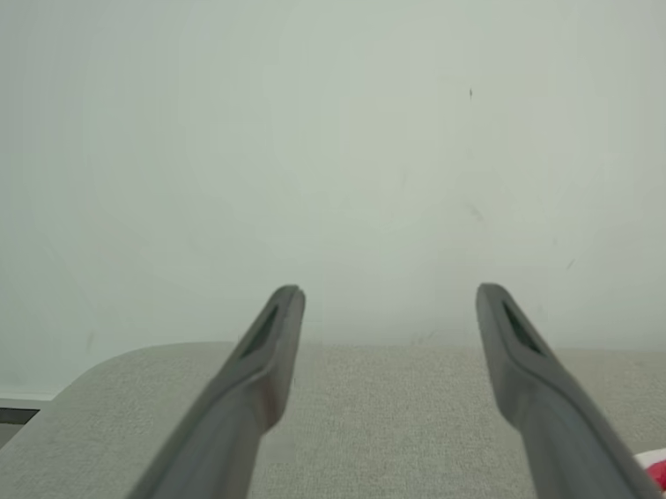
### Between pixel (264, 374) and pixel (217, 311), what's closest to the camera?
Pixel (264, 374)

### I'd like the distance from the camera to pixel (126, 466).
0.308 metres

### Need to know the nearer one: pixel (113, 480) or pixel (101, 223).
Pixel (113, 480)

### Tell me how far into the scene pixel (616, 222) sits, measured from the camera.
0.596 metres

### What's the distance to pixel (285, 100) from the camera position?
0.582 metres

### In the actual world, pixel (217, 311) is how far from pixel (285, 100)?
0.345 metres

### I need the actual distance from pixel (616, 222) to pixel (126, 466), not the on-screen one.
0.651 metres

